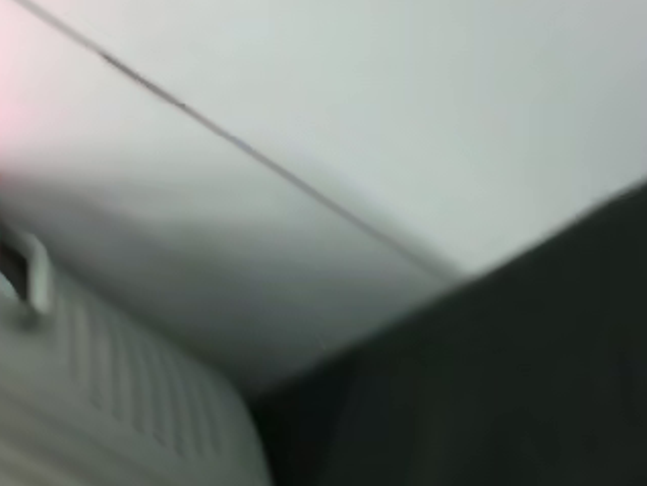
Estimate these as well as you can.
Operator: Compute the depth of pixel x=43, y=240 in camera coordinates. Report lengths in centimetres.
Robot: 67.1 cm from the camera.
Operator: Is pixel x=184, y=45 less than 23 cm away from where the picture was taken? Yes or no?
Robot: No
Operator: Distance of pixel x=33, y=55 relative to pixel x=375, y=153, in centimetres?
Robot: ~16.3 cm
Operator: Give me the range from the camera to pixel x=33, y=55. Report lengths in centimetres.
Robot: 57.4 cm.
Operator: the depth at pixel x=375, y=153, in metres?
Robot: Roughly 0.571 m.
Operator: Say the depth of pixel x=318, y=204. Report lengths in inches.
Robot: Roughly 23.8 in from the viewpoint.
